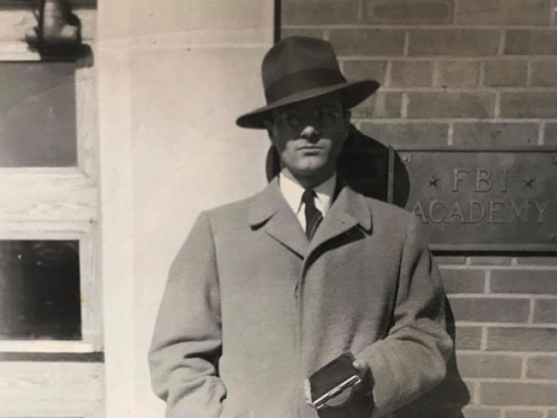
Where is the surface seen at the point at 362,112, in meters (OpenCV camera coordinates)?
(0.29, -0.33, 2.13)

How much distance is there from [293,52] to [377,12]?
1.43 ft

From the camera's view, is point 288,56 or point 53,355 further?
point 53,355

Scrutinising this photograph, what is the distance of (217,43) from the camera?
2.08 m

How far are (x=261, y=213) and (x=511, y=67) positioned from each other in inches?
39.3

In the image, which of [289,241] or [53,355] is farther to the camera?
[53,355]

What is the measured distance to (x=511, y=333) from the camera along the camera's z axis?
2268 mm

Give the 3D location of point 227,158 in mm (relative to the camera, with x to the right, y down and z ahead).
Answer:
(-176, -174, 2139)

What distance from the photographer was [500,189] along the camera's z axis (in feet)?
7.04

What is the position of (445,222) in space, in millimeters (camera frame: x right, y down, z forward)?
(584, 48, 2168)

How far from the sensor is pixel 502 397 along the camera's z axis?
7.61ft

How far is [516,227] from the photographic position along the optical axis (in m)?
2.17

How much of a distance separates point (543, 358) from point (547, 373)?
62 mm

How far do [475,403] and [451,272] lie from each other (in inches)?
20.7

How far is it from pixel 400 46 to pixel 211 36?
0.64 m

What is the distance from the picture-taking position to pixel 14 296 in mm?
2300

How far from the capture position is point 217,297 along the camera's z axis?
6.31ft

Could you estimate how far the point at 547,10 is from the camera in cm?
207

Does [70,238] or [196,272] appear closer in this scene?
[196,272]

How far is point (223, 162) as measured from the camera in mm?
2141

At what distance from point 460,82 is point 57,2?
1392 mm
